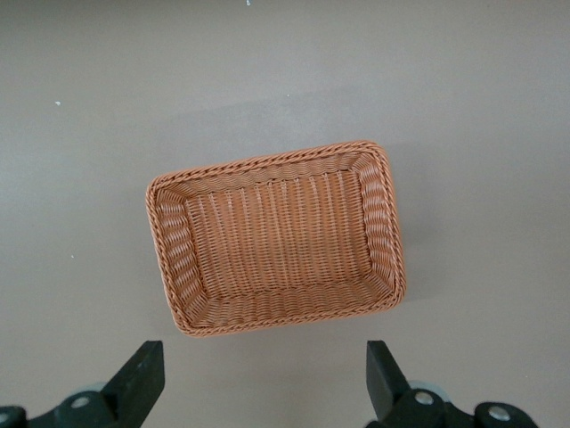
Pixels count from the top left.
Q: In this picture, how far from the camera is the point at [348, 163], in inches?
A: Depth: 19.9 inches.
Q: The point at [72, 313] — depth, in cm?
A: Close to 57.6 centimetres.
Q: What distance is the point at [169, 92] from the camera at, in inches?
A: I'd estimate 20.5 inches.
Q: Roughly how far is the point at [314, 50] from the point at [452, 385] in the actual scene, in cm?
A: Looks like 58.2 centimetres.
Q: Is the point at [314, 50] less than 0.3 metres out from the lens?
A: Nope.
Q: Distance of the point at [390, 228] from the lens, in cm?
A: About 47.4 centimetres from the camera.
